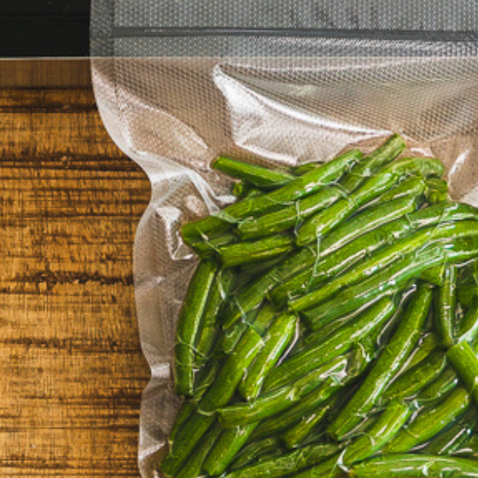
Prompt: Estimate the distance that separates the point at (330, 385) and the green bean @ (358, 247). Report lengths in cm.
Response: 6.2 centimeters

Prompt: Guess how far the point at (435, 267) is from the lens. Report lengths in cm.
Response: 56.9 centimeters

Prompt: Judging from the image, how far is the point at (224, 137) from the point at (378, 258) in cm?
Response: 9.3 centimeters

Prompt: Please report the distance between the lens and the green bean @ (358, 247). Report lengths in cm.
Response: 56.1 centimeters

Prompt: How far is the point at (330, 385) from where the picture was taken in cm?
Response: 55.0 centimeters

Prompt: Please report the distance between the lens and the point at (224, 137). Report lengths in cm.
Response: 59.0 centimeters

